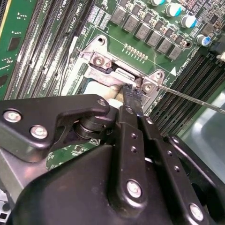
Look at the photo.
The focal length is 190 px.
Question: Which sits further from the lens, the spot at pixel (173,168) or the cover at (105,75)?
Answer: the cover at (105,75)

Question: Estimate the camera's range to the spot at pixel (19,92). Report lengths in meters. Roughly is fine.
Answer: 0.15 meters

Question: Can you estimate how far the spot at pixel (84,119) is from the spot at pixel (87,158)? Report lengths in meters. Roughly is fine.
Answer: 0.04 meters

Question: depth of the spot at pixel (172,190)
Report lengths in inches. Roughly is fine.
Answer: 3 inches

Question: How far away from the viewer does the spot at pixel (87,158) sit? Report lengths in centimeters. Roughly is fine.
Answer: 7 centimeters

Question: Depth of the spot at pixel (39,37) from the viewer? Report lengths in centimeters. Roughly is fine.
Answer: 13 centimeters

